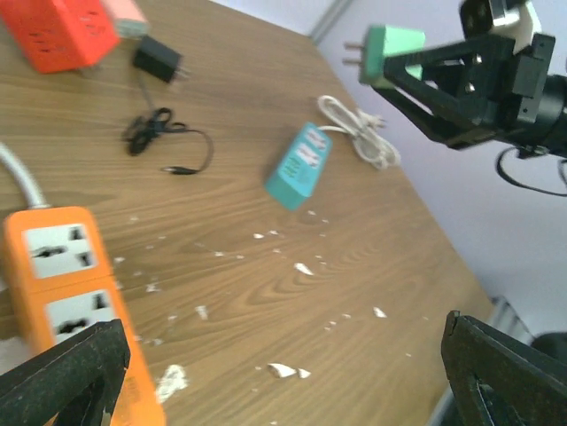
Input: If the robot pushed the plug located at (384, 42) sideways toward the orange power strip located at (58, 270), would it push to the right or left, as seen by the camera?
Output: Left
Input: Ignoring the half of the frame that the orange power strip located at (58, 270) is missing from, which half remains to look at, right or left?
Output: Left
Input: With the camera held level facing south, which way from centre lies the plug located at (384, 42), east or west?
Output: West
